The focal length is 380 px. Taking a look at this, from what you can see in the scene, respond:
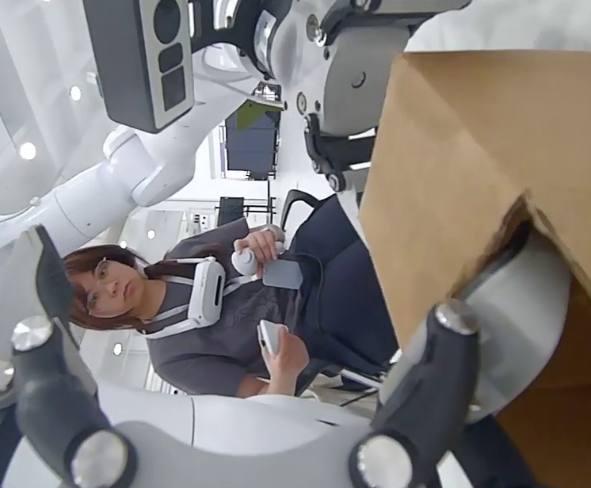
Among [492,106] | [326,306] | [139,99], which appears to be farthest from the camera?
[326,306]

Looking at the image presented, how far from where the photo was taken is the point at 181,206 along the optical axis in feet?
19.174

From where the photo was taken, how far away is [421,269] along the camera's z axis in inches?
4.53

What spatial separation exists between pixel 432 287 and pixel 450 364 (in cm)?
3.9

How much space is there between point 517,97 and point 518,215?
4.2cm

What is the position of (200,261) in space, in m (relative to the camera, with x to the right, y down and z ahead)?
(-0.235, 0.039, 0.909)

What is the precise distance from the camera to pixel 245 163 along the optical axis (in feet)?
15.588

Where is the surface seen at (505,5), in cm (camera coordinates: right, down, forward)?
(10.5, -11.8, 17.7)

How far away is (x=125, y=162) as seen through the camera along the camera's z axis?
0.451 metres

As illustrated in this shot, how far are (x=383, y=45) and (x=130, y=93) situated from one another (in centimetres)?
11.1

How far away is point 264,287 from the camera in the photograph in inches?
34.77

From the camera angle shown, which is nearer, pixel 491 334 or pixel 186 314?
pixel 491 334

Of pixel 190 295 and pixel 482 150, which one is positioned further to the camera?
pixel 190 295

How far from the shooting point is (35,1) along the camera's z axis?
4.476 meters

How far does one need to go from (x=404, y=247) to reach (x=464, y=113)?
4.5 cm

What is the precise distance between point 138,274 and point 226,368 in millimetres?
295

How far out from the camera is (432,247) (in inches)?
4.27

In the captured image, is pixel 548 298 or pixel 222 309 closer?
pixel 548 298

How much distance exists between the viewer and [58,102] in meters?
5.207

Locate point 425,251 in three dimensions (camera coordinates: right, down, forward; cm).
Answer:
(3.7, 0.2, 11.3)

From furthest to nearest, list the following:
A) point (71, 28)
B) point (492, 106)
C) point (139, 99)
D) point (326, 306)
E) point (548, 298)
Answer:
point (71, 28) > point (326, 306) > point (139, 99) > point (492, 106) > point (548, 298)

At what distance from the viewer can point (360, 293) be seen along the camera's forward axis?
2.510 ft

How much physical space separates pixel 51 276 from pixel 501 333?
0.342 ft
